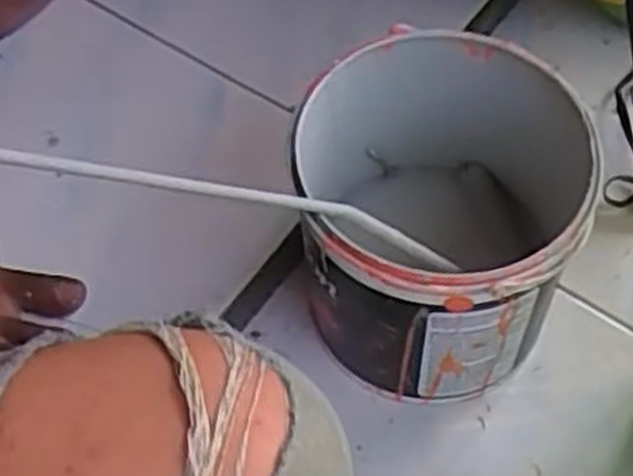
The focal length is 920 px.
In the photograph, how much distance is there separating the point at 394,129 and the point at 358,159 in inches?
1.44

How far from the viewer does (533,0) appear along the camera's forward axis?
2.839 feet

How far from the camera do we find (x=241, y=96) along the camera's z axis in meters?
0.76

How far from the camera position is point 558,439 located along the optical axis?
623 millimetres

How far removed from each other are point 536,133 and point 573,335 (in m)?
0.16

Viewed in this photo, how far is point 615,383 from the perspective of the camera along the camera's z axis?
2.126 ft

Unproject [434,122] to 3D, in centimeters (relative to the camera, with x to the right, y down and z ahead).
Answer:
(8.2, -7.8, 63.1)

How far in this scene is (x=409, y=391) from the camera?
2.057ft

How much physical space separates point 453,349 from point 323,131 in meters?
0.16

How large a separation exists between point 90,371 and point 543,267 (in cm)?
26.8

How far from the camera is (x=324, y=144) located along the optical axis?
0.62m

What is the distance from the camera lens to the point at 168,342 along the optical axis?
0.33 meters

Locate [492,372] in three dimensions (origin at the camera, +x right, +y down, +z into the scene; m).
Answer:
(0.120, 0.091, 0.610)

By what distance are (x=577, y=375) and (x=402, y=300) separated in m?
0.21

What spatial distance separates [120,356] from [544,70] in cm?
35.3

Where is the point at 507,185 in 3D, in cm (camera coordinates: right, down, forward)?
(14.1, -3.9, 66.8)

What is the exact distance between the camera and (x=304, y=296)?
0.67 meters

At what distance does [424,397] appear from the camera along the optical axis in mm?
630
